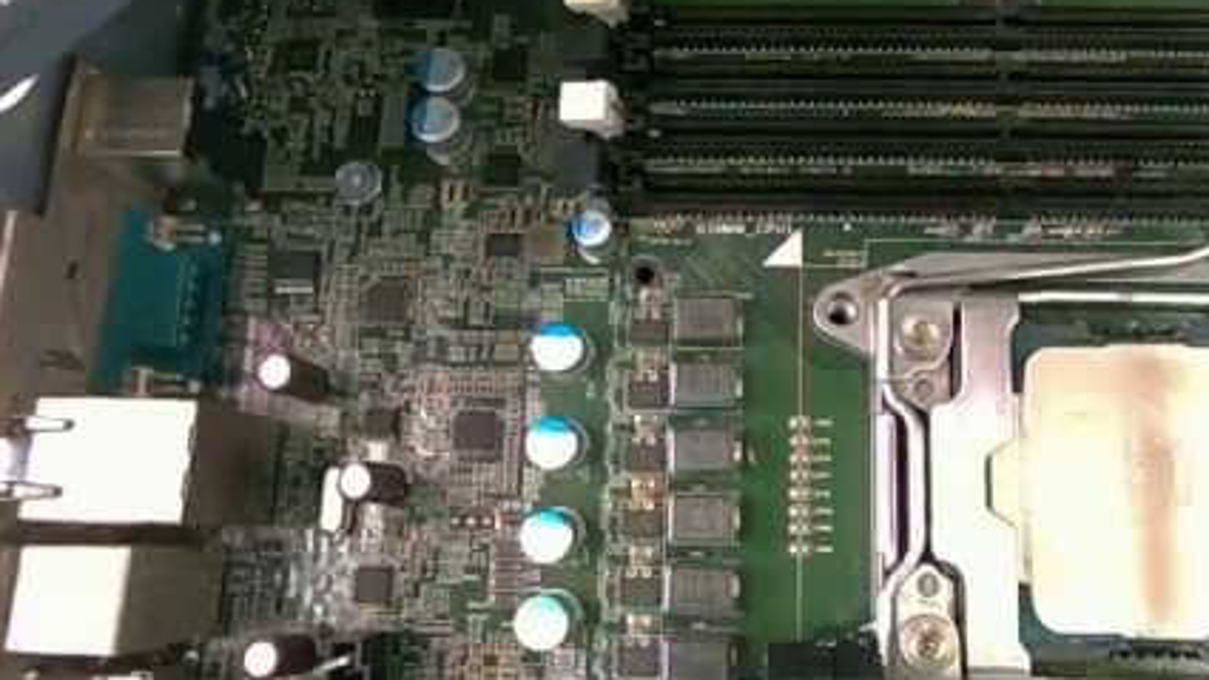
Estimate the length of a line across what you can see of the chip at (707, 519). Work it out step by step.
Actual span: about 1.1 cm
Edges: (667, 519), (738, 519)
Apparent span = 738 - 667 = 71 px
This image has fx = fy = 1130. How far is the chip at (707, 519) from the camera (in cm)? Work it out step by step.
Distance = focal length * actual span / apparent span = 1130 * 1.1 / 71 = 17.5 cm
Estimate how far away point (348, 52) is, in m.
0.20
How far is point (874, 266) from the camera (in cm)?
18.6
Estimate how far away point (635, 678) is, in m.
0.17
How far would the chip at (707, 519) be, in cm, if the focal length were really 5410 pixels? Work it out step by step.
Distance = focal length * actual span / apparent span = 5410 * 1.1 / 71 = 83.8 cm
